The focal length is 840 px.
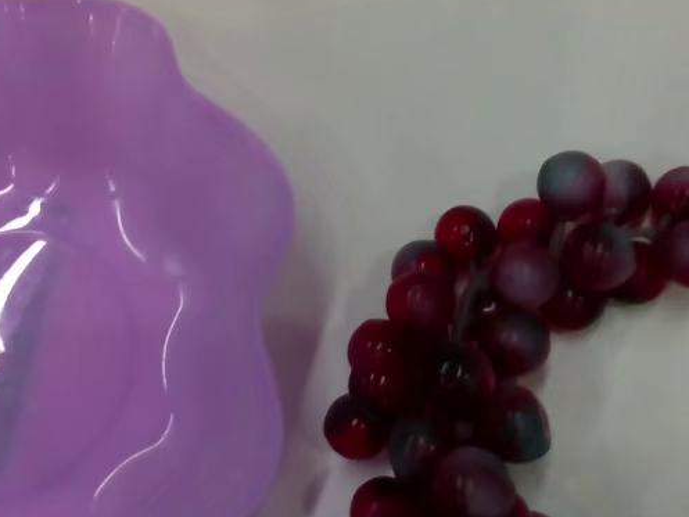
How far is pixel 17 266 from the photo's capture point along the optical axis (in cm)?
30.6

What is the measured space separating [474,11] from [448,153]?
0.189 feet

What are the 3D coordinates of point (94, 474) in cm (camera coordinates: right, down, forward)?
(-8.4, 7.3, 28.1)

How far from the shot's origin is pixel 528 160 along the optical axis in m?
0.299

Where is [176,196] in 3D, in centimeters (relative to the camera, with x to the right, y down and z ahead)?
(-5.8, -2.2, 29.0)

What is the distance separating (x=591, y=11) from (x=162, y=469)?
222 mm

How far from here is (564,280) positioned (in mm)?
276

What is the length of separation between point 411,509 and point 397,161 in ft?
0.406

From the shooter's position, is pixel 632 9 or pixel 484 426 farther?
pixel 632 9

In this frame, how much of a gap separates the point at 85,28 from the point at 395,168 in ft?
0.375

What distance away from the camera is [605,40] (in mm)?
309

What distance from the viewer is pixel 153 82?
0.906 ft

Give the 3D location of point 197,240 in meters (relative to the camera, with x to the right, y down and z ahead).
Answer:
(-0.051, -0.006, 0.290)

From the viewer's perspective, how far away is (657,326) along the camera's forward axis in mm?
285

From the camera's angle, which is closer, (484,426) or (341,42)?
(484,426)

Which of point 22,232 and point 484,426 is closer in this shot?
point 484,426

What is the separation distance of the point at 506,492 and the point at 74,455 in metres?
0.146

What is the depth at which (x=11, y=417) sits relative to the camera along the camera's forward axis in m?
0.290

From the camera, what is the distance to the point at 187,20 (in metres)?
0.326

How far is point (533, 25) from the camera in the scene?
314 millimetres

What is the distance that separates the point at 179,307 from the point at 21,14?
0.108 meters
